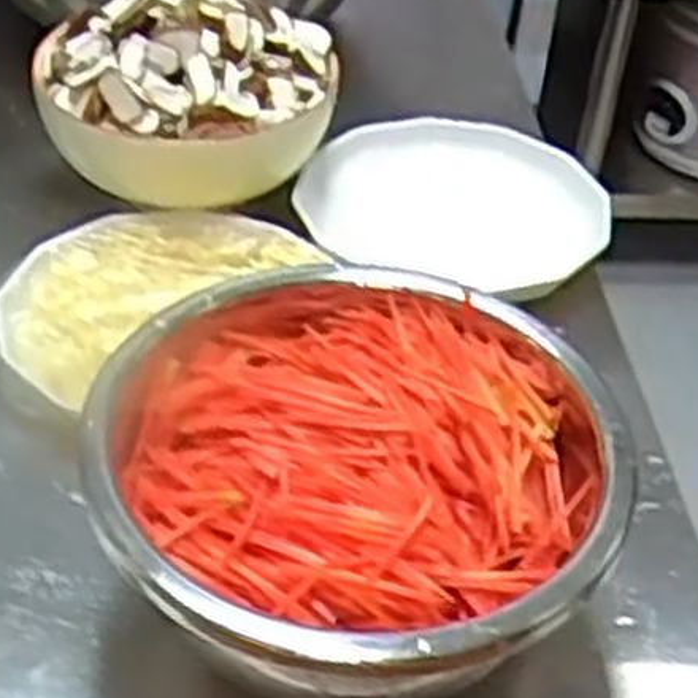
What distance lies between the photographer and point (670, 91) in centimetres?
199.0

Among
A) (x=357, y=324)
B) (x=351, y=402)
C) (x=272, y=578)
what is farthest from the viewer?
(x=357, y=324)

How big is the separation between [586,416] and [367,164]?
0.359 metres

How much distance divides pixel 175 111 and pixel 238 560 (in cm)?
35.9

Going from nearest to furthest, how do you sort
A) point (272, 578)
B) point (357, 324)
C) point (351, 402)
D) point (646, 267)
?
point (272, 578) < point (351, 402) < point (357, 324) < point (646, 267)

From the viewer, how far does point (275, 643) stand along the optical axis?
0.457 m

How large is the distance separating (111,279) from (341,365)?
216 mm

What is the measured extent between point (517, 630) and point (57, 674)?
0.213 meters

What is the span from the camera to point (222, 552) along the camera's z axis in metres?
0.495

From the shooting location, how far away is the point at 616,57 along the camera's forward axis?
6.350ft

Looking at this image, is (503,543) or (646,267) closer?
(503,543)

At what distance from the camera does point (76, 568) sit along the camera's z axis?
0.593 metres

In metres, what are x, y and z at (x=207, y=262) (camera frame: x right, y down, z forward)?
(-0.087, -0.053, 0.765)

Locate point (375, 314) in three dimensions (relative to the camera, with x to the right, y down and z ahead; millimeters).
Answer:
(13, -17, 615)

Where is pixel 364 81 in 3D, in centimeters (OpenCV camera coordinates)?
(1.4, -25.1, 117.0)

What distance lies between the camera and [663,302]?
2106 mm

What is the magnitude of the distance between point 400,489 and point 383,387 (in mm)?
59

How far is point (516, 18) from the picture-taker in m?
1.931

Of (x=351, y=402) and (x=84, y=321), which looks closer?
(x=351, y=402)

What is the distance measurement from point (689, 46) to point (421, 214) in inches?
46.50

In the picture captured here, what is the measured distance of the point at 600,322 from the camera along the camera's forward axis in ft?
2.576

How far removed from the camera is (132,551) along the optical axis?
1.577 ft
